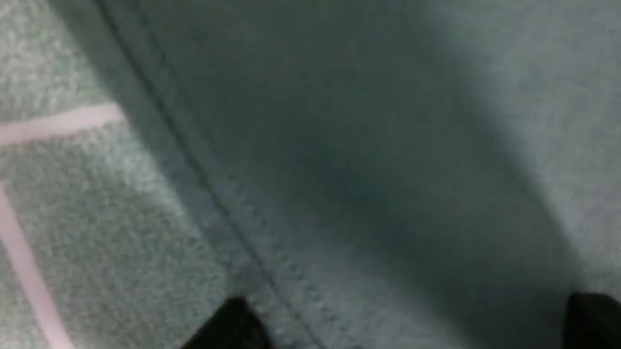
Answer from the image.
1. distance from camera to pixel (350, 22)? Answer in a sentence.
The range from the camera to pixel (350, 22) is 3.9 inches.
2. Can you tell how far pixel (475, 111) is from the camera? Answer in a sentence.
Measured from the camera, pixel (475, 111) is 4.1 inches away.
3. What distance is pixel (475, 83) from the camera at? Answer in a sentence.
The estimated depth of pixel (475, 83) from the camera is 4.0 inches.
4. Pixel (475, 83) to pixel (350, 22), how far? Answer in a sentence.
The straight-line distance between pixel (475, 83) and pixel (350, 22) is 0.7 inches.
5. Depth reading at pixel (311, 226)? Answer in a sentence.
Pixel (311, 226) sits 4.4 inches from the camera.
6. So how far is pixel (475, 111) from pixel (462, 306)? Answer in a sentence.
The estimated distance from pixel (462, 306) to pixel (475, 111) is 1.3 inches.
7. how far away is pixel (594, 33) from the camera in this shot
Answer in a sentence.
Pixel (594, 33) appears at a camera distance of 4.0 inches.
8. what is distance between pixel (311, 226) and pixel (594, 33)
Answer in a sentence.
In the real scene, pixel (311, 226) and pixel (594, 33) are separated by 1.8 inches, point to point.
